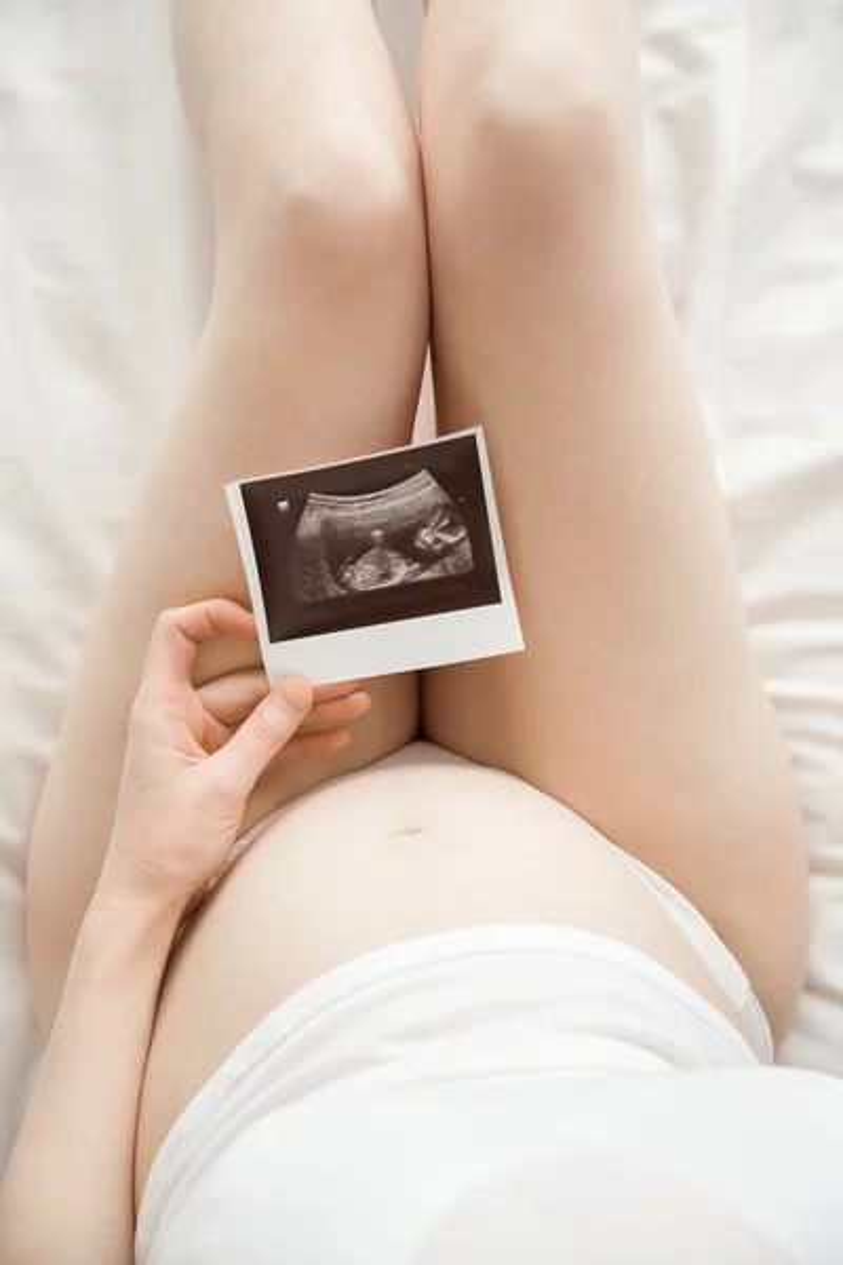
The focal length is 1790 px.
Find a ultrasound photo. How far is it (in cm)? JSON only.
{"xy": [378, 561], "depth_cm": 75.9}
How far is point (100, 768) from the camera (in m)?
0.780
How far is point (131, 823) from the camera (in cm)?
73.4
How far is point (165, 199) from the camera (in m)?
0.902
